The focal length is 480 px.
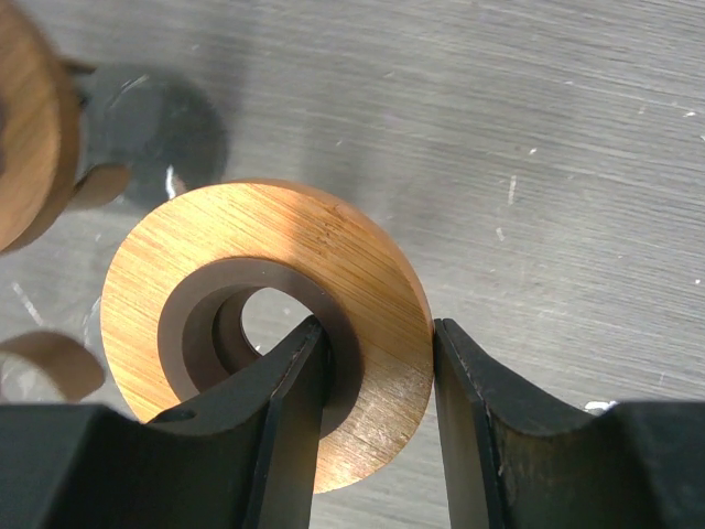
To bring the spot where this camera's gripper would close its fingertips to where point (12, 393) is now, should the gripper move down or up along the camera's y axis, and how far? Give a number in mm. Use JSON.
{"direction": "down", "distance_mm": 37}

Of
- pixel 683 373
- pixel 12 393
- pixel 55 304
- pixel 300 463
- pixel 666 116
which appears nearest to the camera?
pixel 300 463

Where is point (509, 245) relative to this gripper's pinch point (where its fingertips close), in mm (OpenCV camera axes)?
(86, -31, 131)

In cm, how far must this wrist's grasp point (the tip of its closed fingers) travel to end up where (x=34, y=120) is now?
13.0

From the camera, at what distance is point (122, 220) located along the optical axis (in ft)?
1.048

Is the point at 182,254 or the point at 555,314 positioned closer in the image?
the point at 182,254

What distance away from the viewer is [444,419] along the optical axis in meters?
0.116

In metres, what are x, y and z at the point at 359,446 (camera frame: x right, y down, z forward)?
(0.002, 0.052, 0.136)

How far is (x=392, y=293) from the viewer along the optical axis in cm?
12.6

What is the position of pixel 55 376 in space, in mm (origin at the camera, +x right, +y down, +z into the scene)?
(-136, 52, 229)

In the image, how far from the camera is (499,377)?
92 millimetres

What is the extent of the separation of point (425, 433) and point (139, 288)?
0.755 feet

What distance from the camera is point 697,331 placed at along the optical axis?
10.62 inches

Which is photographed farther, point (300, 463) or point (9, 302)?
point (9, 302)

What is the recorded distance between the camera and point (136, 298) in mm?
139

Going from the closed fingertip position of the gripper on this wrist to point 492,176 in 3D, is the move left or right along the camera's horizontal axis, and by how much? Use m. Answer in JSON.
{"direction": "right", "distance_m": 0.074}

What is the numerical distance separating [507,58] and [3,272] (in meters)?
0.355

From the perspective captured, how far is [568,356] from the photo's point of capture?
28.6 centimetres

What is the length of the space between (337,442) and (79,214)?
0.880 ft

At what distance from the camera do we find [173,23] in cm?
29.0

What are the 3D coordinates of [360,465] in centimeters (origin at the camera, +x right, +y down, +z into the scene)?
(0.3, 5.8, 13.7)

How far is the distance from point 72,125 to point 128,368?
86mm

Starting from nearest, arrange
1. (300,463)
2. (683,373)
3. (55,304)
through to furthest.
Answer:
(300,463), (683,373), (55,304)

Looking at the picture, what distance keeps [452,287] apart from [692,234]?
143 millimetres

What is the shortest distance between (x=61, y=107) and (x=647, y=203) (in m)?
0.284

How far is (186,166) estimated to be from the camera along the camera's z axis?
0.996 feet

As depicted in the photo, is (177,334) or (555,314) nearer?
(177,334)
